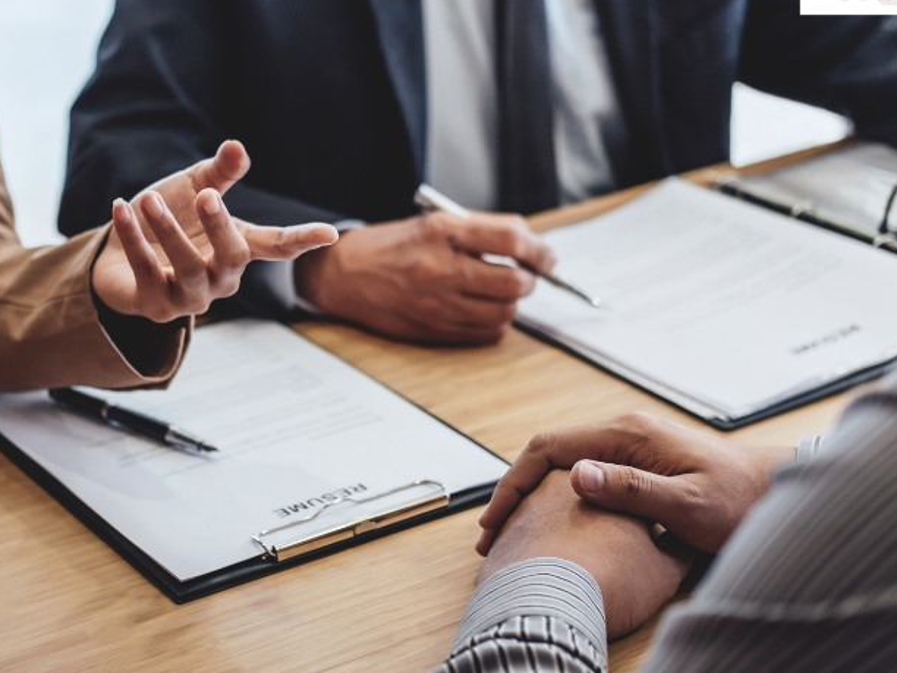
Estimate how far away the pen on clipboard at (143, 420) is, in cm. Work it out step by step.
Edges: (49, 391), (217, 451)
Real size ≈ 15.1 cm
Size in pixels = √((217 − 49)² + (451 − 391)²) = 178 px
Focal length ≈ 1090 px
Distance = focal length × real size ÷ size in pixels = 1090 × 15.1 ÷ 178 = 92.5 cm
